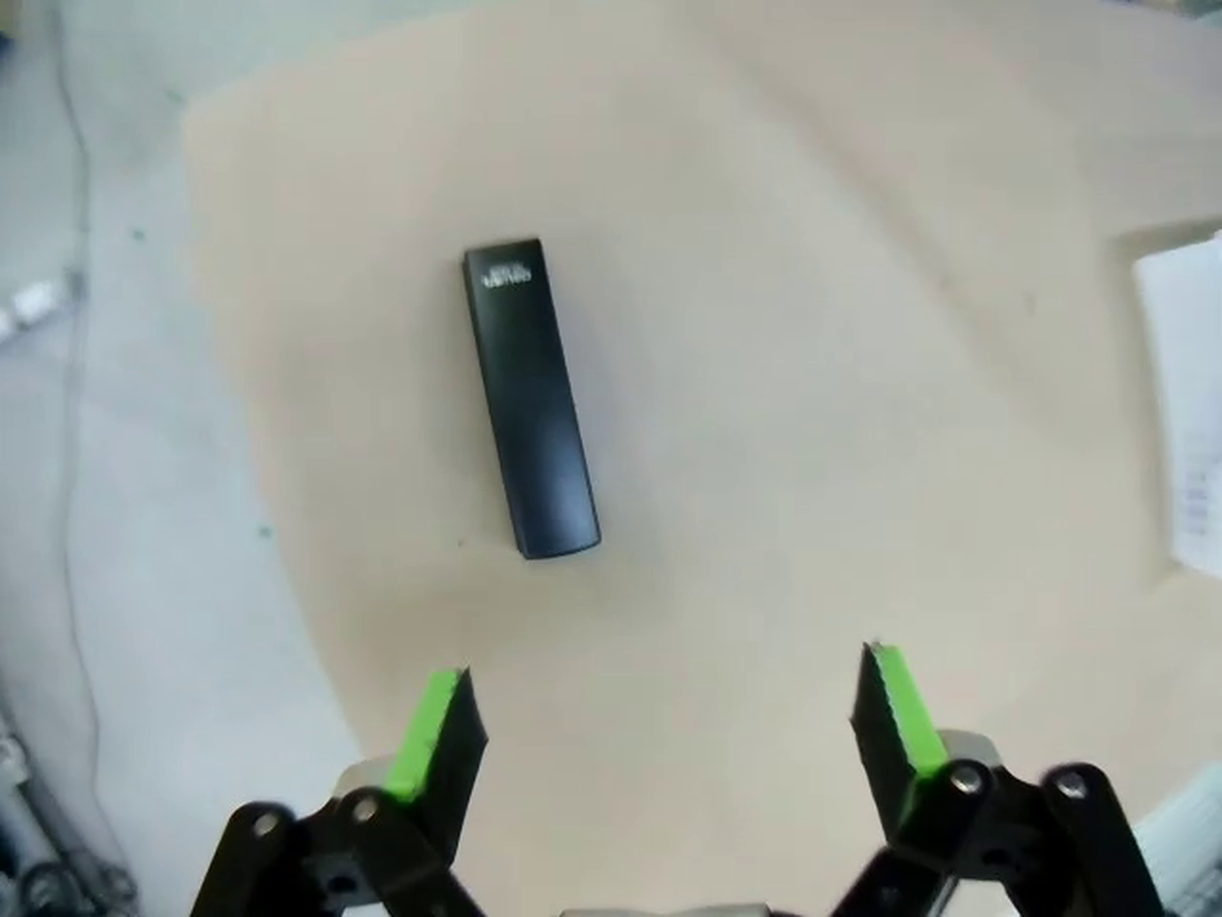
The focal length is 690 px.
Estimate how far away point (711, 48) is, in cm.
26.7
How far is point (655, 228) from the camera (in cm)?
27.5
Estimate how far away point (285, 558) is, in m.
0.265
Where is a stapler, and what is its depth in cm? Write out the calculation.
Position in the image: (531, 398)
Edge pixels: (497, 245), (562, 554)
Span in pixels = √((562 − 497)² + (554 − 245)²) = 316 px
Real span ≈ 11.0 cm
Distance from the camera = focal length × real span ÷ span in pixels = 690 × 11.0 ÷ 316 = 24.0 cm
